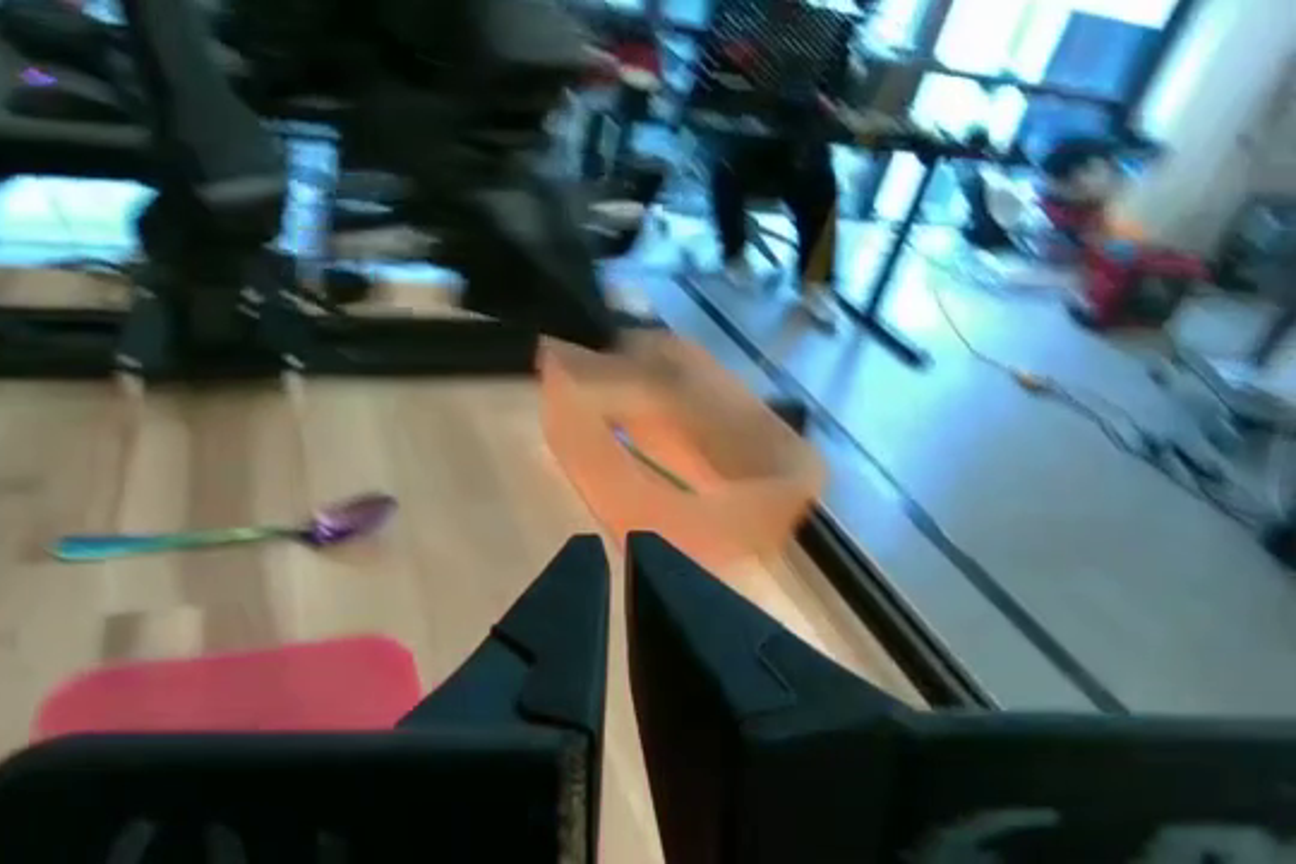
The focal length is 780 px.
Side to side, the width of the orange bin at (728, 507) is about 0.210 m.
